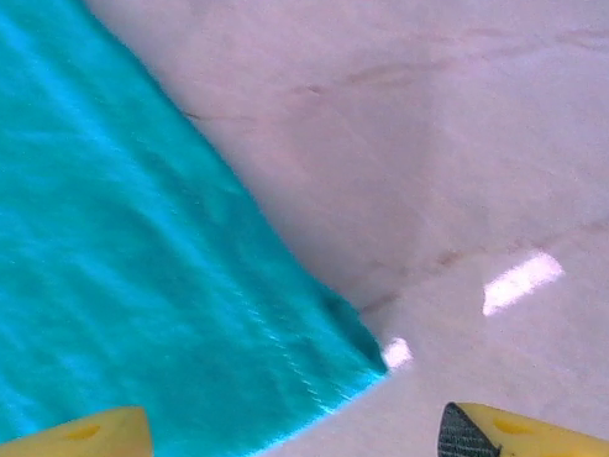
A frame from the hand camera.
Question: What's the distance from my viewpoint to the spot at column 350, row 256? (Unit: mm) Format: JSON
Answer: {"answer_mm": 120}

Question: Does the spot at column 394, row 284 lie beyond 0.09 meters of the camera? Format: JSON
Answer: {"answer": true}

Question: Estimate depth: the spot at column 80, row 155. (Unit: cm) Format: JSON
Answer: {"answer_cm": 11.9}

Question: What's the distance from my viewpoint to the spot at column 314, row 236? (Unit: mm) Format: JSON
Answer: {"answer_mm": 119}

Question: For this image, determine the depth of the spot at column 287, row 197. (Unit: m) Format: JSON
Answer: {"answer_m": 0.117}

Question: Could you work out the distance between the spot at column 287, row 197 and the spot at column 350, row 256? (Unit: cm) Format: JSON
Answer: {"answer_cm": 2.1}

